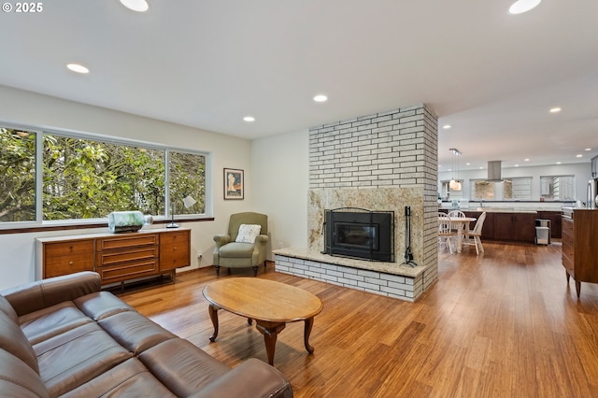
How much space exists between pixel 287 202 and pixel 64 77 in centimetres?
341

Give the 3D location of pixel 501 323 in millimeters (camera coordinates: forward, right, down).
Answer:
(2645, 1984, 1224)

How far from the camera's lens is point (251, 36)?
6.66 feet

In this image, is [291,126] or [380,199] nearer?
[380,199]

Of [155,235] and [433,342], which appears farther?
[155,235]

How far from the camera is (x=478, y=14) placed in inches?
70.1

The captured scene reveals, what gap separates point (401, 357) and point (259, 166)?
4170 mm

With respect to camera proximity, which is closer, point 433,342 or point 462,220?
point 433,342

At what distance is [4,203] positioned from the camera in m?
3.04

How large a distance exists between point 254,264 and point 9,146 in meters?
3.31

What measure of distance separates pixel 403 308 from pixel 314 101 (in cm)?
266

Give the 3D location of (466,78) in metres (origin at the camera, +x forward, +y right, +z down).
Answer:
(2.71, 1.69, -1.22)

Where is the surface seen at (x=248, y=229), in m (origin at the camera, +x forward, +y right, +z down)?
(4.78, -0.90, 0.54)

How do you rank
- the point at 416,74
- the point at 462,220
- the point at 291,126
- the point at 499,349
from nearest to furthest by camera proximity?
the point at 499,349 < the point at 416,74 < the point at 291,126 < the point at 462,220

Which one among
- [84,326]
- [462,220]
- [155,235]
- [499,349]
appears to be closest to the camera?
[84,326]

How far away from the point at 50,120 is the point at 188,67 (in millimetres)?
2050

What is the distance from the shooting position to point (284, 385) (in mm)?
971

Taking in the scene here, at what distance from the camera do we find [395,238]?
3711 millimetres

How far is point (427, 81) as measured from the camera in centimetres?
279

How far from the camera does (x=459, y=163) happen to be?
898 cm

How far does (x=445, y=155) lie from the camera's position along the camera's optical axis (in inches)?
288

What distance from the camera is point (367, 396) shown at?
5.54 ft

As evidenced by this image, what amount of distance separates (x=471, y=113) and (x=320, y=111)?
2148 mm
